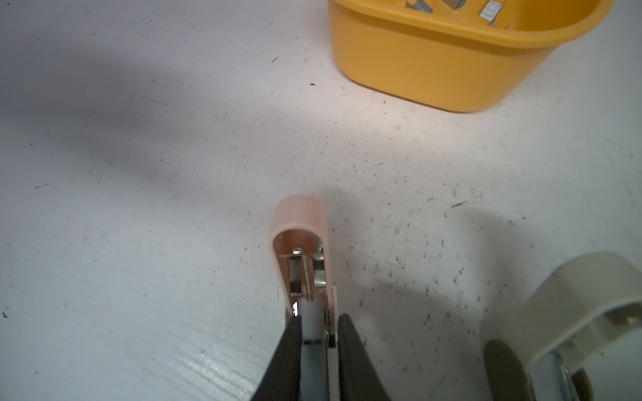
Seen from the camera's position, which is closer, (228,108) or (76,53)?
(228,108)

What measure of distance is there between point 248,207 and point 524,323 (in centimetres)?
15.4

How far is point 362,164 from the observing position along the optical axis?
162mm

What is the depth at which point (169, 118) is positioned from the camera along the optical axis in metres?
0.188

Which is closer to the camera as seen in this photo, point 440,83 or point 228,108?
point 440,83

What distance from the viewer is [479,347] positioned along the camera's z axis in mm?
119

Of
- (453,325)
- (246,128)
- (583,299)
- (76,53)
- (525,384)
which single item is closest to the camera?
(583,299)

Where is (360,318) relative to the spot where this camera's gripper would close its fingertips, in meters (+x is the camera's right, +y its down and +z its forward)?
(0.024, 0.014, 0.034)

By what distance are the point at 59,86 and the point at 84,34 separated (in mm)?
68

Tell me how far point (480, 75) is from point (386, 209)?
0.306 ft

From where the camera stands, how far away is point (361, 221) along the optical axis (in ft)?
0.485

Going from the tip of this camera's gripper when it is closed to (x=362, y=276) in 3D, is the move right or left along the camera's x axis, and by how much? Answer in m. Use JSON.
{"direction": "right", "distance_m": 0.027}

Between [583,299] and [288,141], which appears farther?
[288,141]

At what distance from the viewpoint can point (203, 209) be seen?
157 mm

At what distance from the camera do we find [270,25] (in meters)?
0.222

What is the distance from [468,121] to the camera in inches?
6.70

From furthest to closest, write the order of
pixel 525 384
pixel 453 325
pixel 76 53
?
1. pixel 76 53
2. pixel 453 325
3. pixel 525 384

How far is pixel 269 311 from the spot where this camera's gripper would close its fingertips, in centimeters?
4.9

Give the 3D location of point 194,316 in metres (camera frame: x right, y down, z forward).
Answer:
(-0.074, 0.066, 0.133)

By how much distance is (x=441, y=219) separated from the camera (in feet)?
0.476

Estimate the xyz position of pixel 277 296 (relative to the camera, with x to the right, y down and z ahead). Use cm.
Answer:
(-2.6, 5.6, 13.4)

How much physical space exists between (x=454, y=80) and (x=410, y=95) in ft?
0.105

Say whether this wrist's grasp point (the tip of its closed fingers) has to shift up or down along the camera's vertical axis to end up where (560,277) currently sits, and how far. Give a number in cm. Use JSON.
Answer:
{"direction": "up", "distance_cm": 2.4}

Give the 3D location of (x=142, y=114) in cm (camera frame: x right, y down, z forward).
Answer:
(-15.1, -6.6, 19.1)

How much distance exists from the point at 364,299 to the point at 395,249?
3.4 cm

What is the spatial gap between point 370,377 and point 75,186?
0.232 metres

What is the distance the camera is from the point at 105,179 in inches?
6.71
